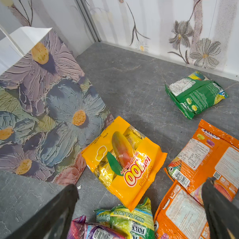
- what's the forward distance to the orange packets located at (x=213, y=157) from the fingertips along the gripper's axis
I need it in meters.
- Roughly 0.158 m.
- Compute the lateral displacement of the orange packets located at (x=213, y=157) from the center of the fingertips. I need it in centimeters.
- 16.3 cm to the right.
